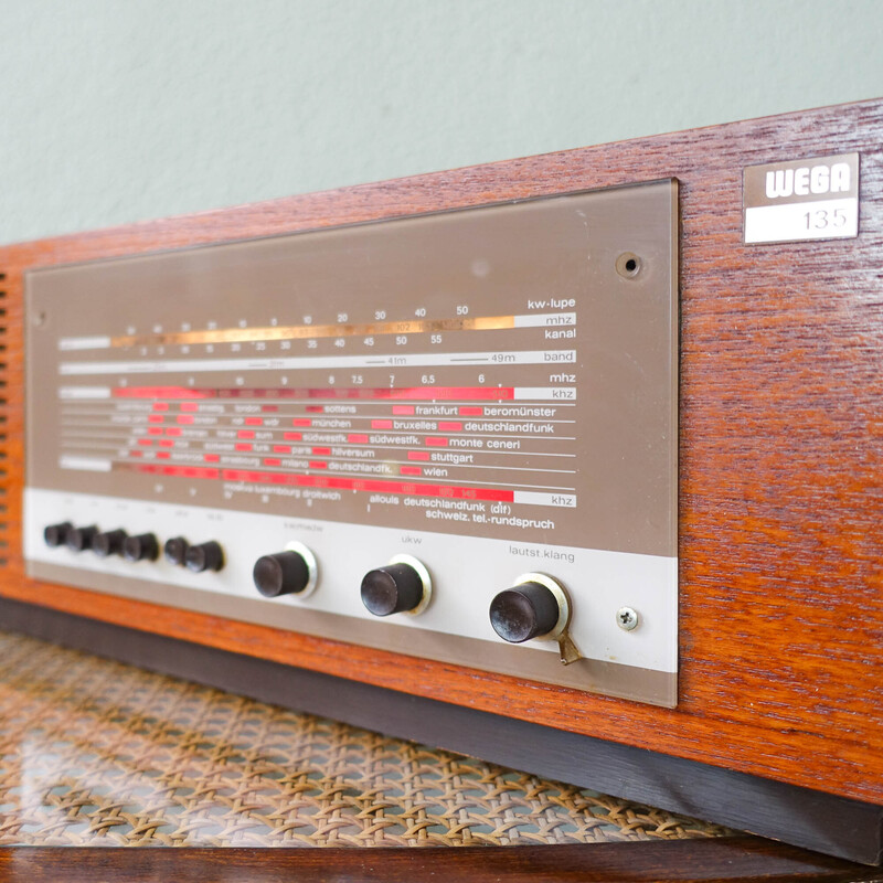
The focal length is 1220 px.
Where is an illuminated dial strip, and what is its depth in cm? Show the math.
Pixel: (323, 330)
Edges: (59, 343), (575, 317)
Apparent span = sqrt((575 - 59)^2 + (343 - 317)^2) = 517 px
Real span ≈ 19.8 cm
Distance = focal length * real span / apparent span = 1220 * 19.8 / 517 = 46.7 cm
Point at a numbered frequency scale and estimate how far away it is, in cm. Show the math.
Pixel: (383, 433)
Edges: (30, 415), (674, 450)
Apparent span = sqrt((674 - 30)^2 + (450 - 415)^2) = 645 px
Real span ≈ 23.6 cm
Distance = focal length * real span / apparent span = 1220 * 23.6 / 645 = 44.6 cm
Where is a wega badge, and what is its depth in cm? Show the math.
Pixel: (801, 200)
Edges: (744, 209), (858, 190)
Apparent span = sqrt((858 - 744)^2 + (209 - 190)^2) = 116 px
Real span ≈ 3.5 cm
Distance = focal length * real span / apparent span = 1220 * 3.5 / 116 = 36.8 cm
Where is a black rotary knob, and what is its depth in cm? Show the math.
Pixel: (524, 613)
Edges: (490, 621), (557, 603)
Apparent span = sqrt((557 - 490)^2 + (621 - 603)^2) = 69 px
Real span ≈ 2.3 cm
Distance = focal length * real span / apparent span = 1220 * 2.3 / 69 = 40.7 cm
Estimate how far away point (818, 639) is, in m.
0.367
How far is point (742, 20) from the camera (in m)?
0.513
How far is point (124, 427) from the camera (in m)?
0.540
